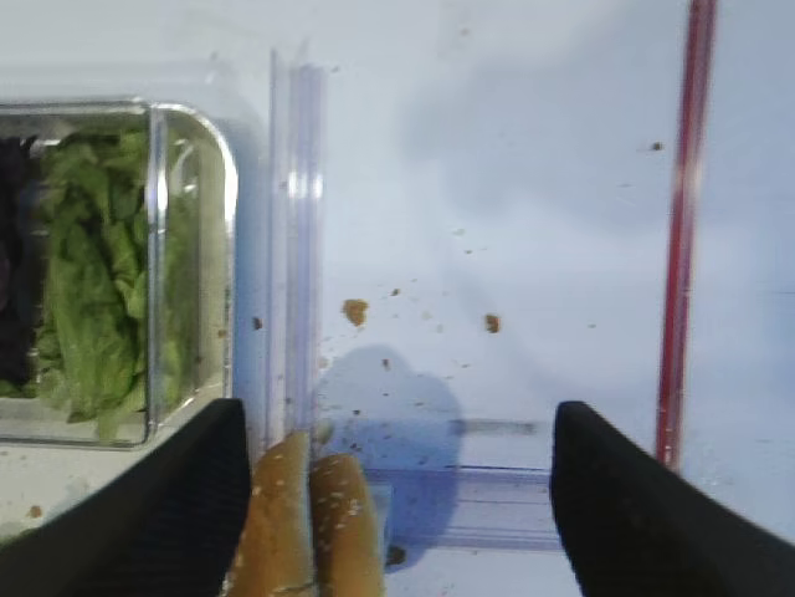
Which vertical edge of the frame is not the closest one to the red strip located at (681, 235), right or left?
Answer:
left
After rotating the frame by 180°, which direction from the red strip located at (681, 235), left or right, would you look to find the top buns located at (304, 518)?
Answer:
right
